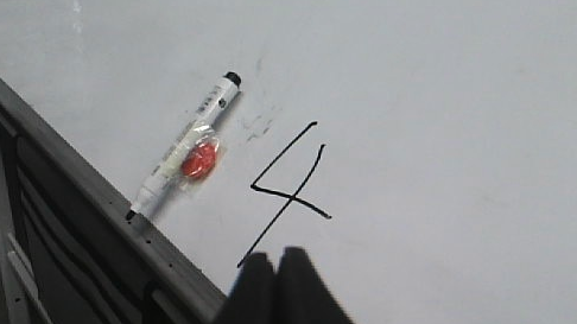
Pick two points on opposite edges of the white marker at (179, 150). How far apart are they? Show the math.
Actual span ≈ 13.5 cm
Edge pixels: (128, 218), (237, 75)
Span in the image = √((237 - 128)² + (218 - 75)²) = 180 px
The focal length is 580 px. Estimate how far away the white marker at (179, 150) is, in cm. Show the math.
Distance = focal length · actual span / span in the image = 580 · 13.5 / 180 = 43.5 cm
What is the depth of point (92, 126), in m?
0.533
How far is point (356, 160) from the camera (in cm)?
35.6
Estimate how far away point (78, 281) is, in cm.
56.8
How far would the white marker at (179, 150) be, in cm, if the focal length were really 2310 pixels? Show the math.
Distance = focal length · actual span / span in the image = 2310 · 13.5 / 180 = 173.2 cm
